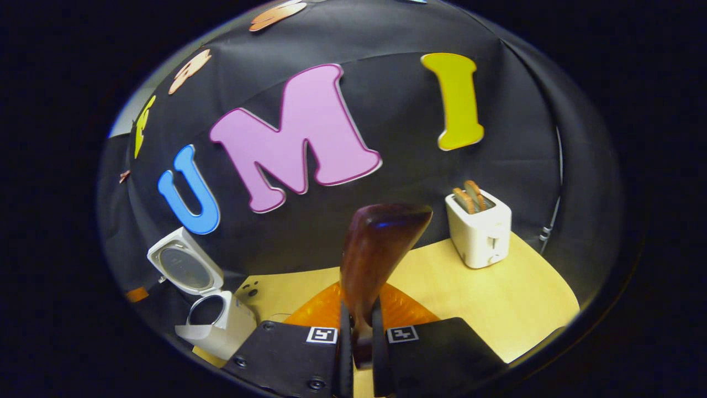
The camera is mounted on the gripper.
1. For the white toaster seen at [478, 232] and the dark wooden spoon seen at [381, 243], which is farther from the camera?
The white toaster is farther.
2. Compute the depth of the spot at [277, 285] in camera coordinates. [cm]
About 60.5 cm from the camera.
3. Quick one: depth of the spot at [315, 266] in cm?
It's roughly 60.0 cm from the lens.
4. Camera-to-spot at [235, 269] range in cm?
62.0 cm or so.
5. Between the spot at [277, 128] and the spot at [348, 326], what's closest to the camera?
That's the spot at [348, 326].
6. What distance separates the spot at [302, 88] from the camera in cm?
28.9 cm from the camera.
